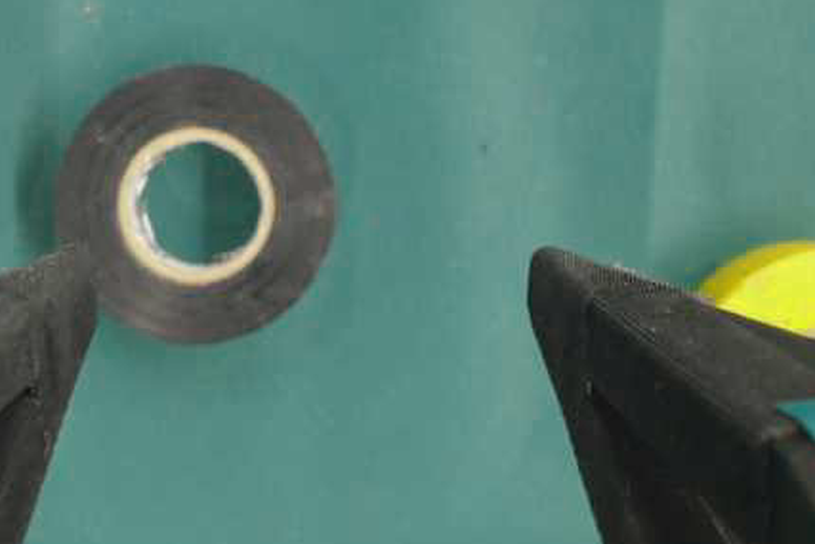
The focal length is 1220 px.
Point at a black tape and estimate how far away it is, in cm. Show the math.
Location: (155, 104)
Endpoints: (121, 86), (270, 317)
Apparent size = sqrt((270 - 121)**2 + (317 - 86)**2) = 275 px
True size ~ 6.5 cm
Distance = focal length * true size / apparent size = 1220 * 6.5 / 275 = 28.8 cm
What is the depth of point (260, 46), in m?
0.30
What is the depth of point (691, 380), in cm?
11.3
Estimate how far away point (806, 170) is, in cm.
30.5
